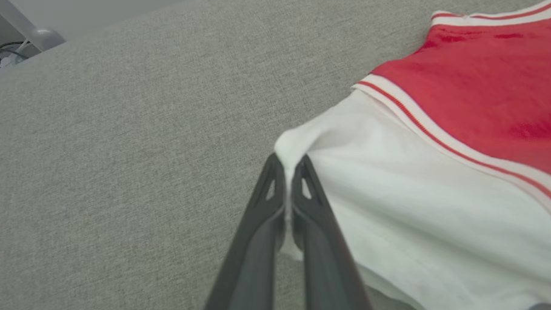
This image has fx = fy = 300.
Between pixel (464, 125) and pixel (93, 38), the object deeper in the scene is pixel (93, 38).
The camera is separated from the cloth @ (290, 159) by 97 mm.
Seen from the camera, pixel (76, 253) lies at a depth of 170 mm.
The distance from the camera to pixel (51, 212) comes out to 184 mm.
